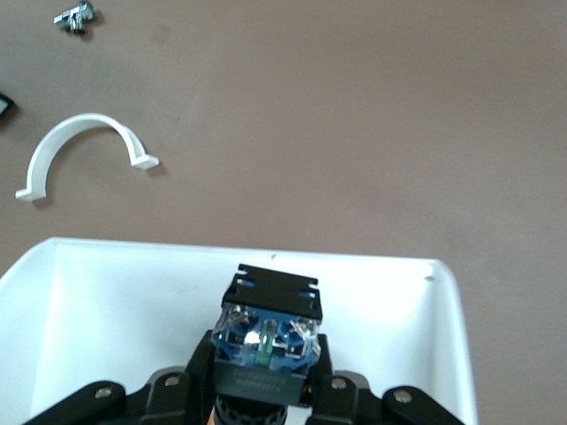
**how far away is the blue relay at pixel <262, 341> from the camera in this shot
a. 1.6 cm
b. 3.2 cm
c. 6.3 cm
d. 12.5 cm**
d

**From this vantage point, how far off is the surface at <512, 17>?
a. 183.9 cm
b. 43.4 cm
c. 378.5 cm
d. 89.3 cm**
b

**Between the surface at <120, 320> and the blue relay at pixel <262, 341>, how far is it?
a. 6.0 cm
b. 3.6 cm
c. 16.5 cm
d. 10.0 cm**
c

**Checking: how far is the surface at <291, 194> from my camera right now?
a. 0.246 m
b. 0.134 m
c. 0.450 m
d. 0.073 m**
c

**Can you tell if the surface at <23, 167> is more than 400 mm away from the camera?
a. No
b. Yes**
b

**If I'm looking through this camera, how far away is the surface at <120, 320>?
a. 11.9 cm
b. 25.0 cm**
b

